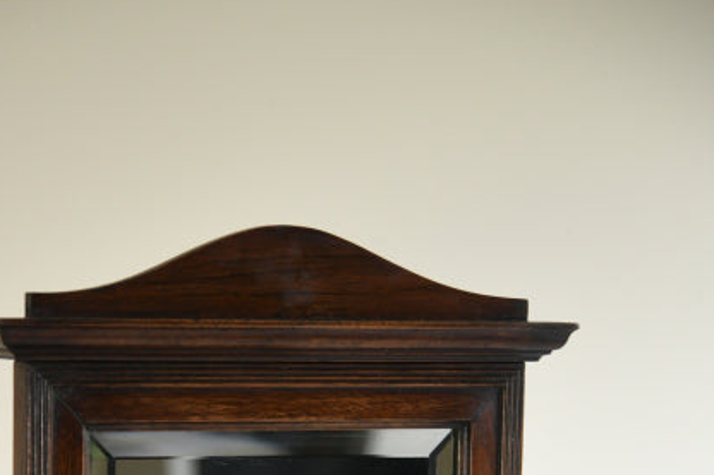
What distance separates the curved pediment top located at (277, 287) from the camera in m? Use a full sentence.
In this image, the depth of the curved pediment top located at (277, 287) is roughly 1.37 meters.
I'd like the distance from the camera to the spot at pixel (373, 323). Answer in m. Use a full sentence.
From the lens, the spot at pixel (373, 323) is about 1.37 meters away.
distance from camera to the spot at pixel (344, 352) in m? Use a full sentence.
The distance from the camera to the spot at pixel (344, 352) comes out to 1.38 meters.
